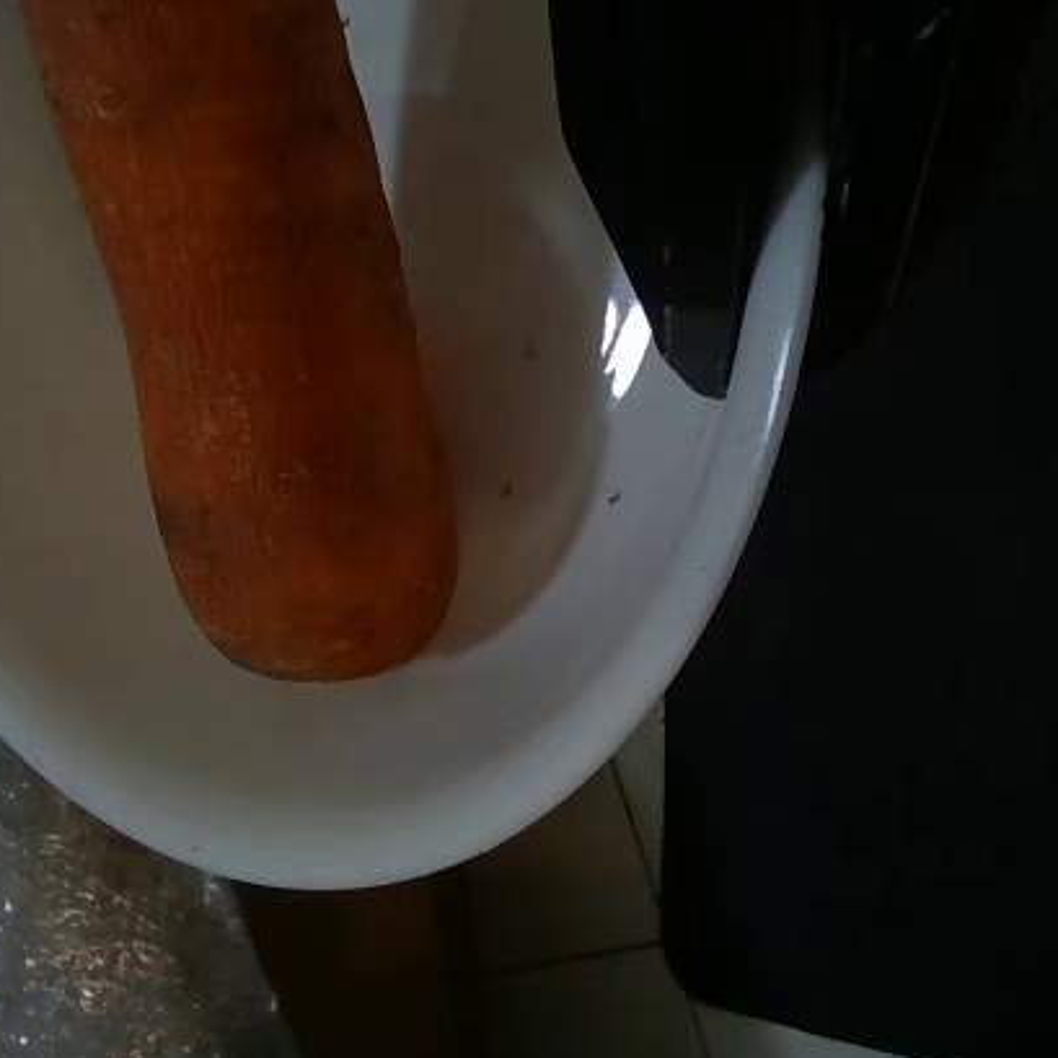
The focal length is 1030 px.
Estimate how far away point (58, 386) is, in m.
0.142
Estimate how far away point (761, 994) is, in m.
0.805
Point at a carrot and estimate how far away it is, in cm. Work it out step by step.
Location: (249, 285)
Endpoints: (114, 293), (392, 219)
Size in pixels = sqrt((392 - 114)**2 + (293 - 219)**2) = 288 px
Actual size ~ 2.9 cm
Depth = focal length * actual size / size in pixels = 1030 * 2.9 / 288 = 10.4 cm
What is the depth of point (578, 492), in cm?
12.5
